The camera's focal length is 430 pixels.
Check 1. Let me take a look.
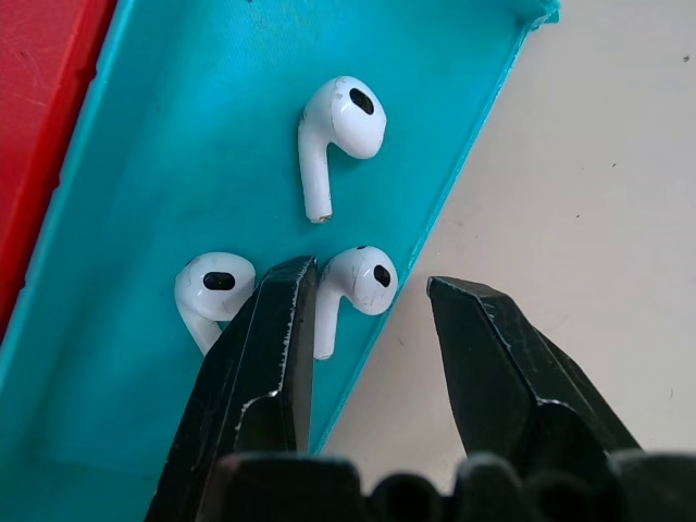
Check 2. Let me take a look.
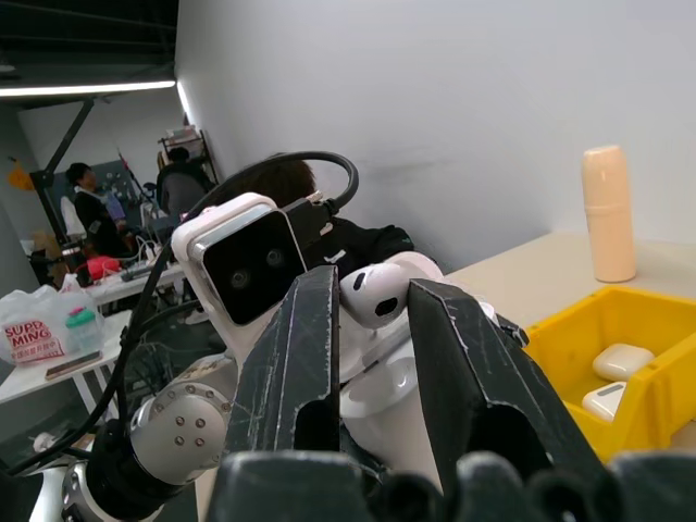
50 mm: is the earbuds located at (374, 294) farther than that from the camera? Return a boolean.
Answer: True
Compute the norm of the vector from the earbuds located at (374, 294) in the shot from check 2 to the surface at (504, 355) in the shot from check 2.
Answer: The 3D distance between the earbuds located at (374, 294) in the shot from check 2 and the surface at (504, 355) in the shot from check 2 comes to 36 mm.
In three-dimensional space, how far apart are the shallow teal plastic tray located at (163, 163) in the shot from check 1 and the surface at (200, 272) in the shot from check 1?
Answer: The distance separating the shallow teal plastic tray located at (163, 163) in the shot from check 1 and the surface at (200, 272) in the shot from check 1 is roughly 24 mm.
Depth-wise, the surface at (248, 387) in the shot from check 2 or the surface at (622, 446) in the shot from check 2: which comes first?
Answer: Of the surface at (622, 446) in the shot from check 2 and the surface at (248, 387) in the shot from check 2, the one nearer the lens is the surface at (248, 387) in the shot from check 2.
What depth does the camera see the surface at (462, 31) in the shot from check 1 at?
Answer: Relative to the camera, the surface at (462, 31) in the shot from check 1 sits at a depth of 99 mm.
